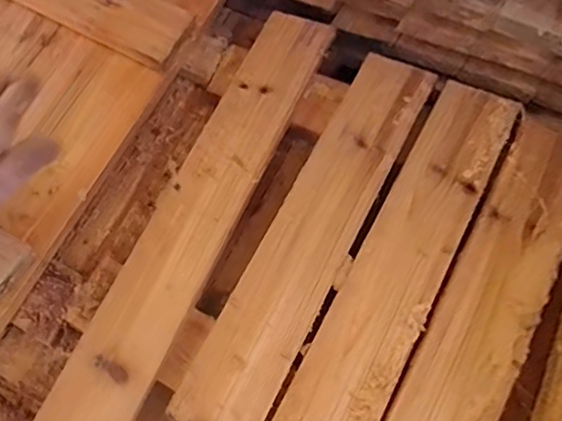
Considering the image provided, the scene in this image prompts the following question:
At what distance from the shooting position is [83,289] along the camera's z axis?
1.516 ft

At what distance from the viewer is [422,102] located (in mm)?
596

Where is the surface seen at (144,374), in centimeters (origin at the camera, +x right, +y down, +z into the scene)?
(-11.4, 13.6, 42.2)

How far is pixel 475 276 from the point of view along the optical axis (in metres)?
0.51

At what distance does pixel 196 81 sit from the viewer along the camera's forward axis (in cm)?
61.4

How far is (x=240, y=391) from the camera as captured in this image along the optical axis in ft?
1.41

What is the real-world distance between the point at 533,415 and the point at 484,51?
346 mm

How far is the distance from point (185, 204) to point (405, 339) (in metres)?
0.22

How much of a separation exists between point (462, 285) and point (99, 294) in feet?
1.03

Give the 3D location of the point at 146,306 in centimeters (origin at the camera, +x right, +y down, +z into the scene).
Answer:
(-11.8, 8.4, 44.7)

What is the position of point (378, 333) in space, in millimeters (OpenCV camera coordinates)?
(74, 104, 471)

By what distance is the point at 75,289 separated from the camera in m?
0.46

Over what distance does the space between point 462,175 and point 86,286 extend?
1.193ft

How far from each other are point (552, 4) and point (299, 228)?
0.31 meters

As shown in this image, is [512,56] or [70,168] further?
[512,56]

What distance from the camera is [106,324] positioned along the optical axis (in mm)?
434

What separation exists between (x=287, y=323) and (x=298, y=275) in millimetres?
45

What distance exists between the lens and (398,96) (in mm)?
592

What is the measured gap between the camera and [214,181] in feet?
1.70

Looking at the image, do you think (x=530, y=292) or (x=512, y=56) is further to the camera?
(x=512, y=56)
